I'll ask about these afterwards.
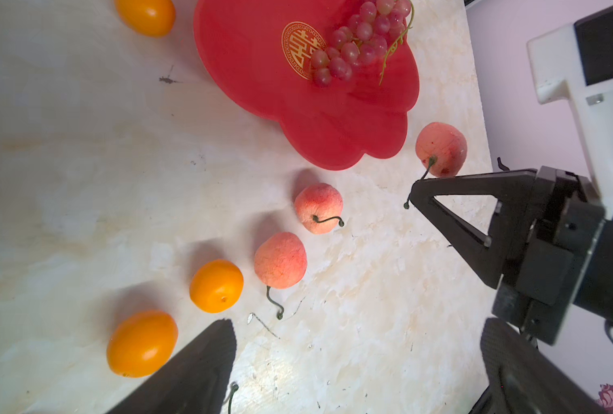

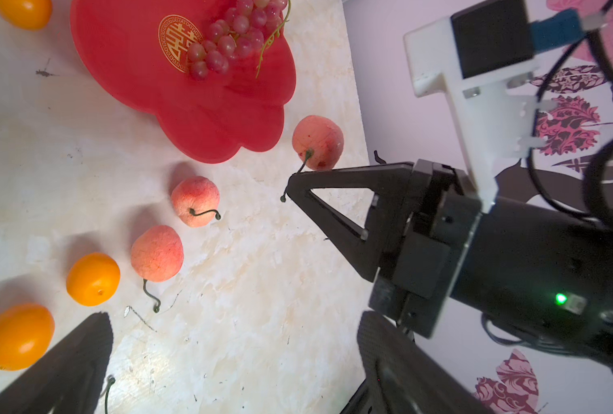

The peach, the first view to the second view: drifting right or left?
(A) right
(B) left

(B)

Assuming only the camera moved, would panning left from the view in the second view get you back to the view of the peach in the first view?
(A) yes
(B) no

(A)

